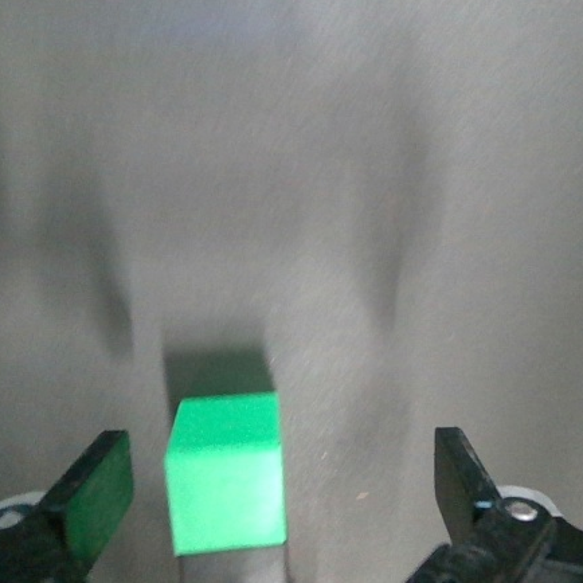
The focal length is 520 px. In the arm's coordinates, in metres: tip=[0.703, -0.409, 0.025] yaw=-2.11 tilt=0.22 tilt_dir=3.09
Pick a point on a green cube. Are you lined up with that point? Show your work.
Green cube: pixel (226, 489)
Spot straight below the gripper: (284, 463)
Offset right in the image ≈ -0.019 m
Offset up in the image ≈ -0.004 m
Image right, in the arm's axes = (cos(yaw), sin(yaw)) = (cos(-2.11), sin(-2.11)) = (-0.513, -0.858)
Image up, in the arm's axes = (-sin(yaw), cos(yaw)) = (0.858, -0.513)
Move = offset right * image right + offset up * image up = -0.019 * (-0.513, -0.858) + (-0.004) * (0.858, -0.513) = (0.006, 0.018) m
New position = tip + move = (0.703, -0.409) + (0.006, 0.018) = (0.709, -0.391) m
Length of the move = sqrt(0.006^2 + 0.018^2) = 0.019 m
Lined up (within 0.02 m)? 0.019 < 0.02, so yes
